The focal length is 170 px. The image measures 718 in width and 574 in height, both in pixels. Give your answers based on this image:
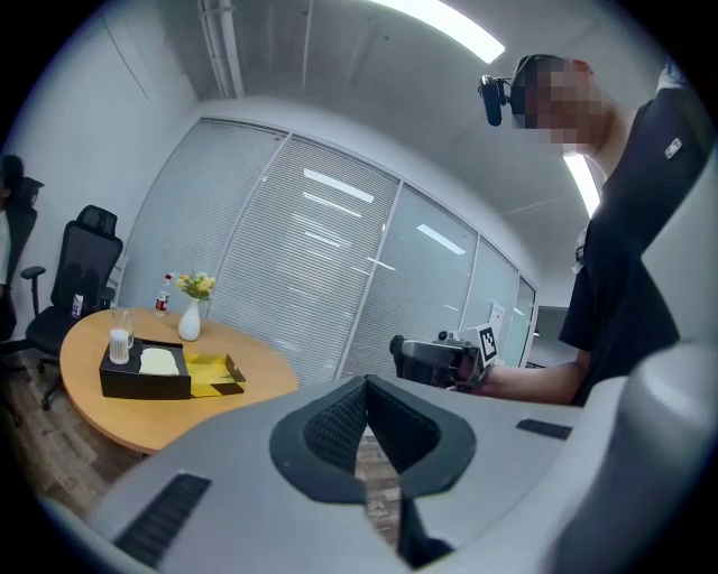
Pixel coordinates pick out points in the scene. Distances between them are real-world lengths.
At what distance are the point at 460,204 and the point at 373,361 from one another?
74.87 inches

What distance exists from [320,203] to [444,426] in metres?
1.424

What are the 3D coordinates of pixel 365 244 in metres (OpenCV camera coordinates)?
(0.033, -0.345, 1.324)

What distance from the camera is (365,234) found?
1.325m

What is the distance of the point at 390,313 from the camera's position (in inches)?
54.44

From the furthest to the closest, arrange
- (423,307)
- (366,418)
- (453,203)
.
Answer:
(453,203), (423,307), (366,418)

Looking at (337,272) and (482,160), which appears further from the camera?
(482,160)

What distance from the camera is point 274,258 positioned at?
113.4 cm

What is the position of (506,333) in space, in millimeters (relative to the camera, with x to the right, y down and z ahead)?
(2017, 632, 1882)

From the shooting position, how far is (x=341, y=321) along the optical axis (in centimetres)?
126.6

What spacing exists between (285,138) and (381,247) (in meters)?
1.303

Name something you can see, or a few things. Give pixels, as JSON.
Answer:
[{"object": "small bottle", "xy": [164, 297]}]

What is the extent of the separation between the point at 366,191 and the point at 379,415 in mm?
1543

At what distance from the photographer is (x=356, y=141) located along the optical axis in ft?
4.291

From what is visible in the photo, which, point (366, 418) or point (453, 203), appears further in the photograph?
point (453, 203)

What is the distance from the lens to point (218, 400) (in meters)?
0.365

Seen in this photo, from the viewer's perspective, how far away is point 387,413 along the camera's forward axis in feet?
0.280

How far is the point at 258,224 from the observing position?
3.603 feet
